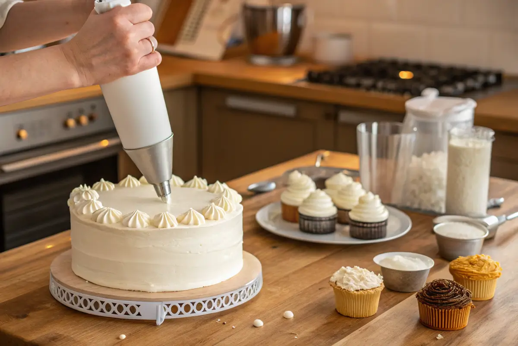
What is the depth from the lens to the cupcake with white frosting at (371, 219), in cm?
172.3
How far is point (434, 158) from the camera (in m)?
1.882
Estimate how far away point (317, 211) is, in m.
1.742
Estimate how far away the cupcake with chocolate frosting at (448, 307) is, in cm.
146.5
